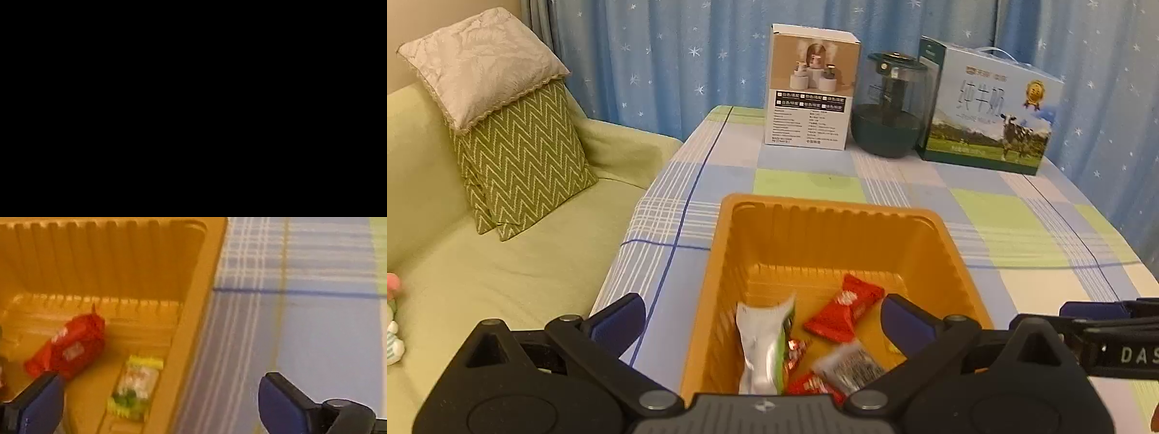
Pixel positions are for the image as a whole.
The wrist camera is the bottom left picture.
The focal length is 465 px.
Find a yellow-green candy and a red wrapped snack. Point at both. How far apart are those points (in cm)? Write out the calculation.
Yellow-green candy: pixel (135, 387), depth ≈ 27.8 cm
Red wrapped snack: pixel (70, 345), depth ≈ 29.7 cm
Offset across the image ≈ 4.9 cm
Depth offset = 29.7 − 27.8 = 1.9 cm
Distance = √(offset across the image² + depth offset²) = √(4.9² + 1.9²) = 5.3 cm
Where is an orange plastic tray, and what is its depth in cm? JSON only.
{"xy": [199, 264], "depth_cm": 27.3}
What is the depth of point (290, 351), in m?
0.29
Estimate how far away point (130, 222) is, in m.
0.32
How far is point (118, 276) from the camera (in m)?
0.35
